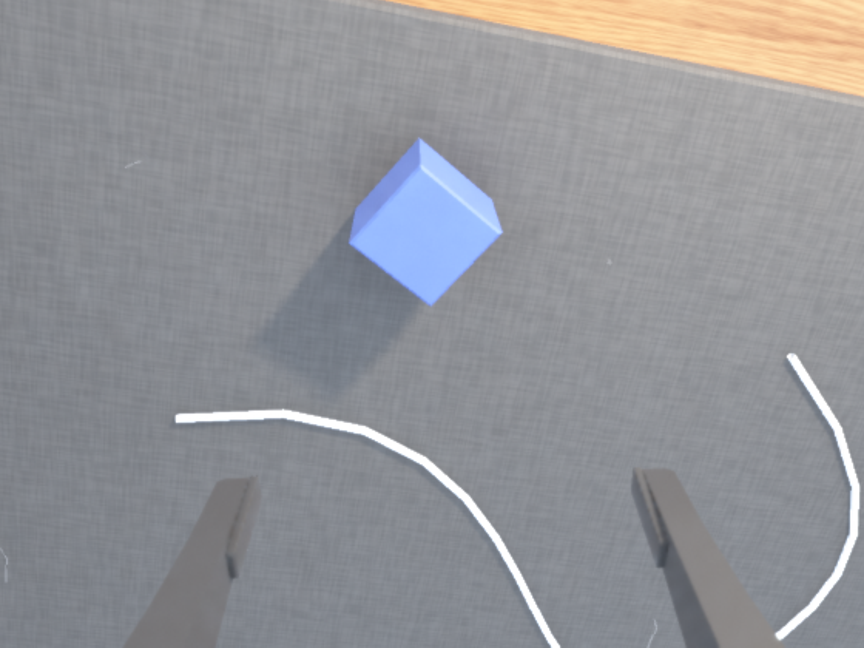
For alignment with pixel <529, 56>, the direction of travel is right.
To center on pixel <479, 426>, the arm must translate right.
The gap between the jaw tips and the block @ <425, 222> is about 137 mm.
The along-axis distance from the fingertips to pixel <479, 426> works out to 171 mm.
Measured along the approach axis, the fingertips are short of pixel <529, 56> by 179 mm.
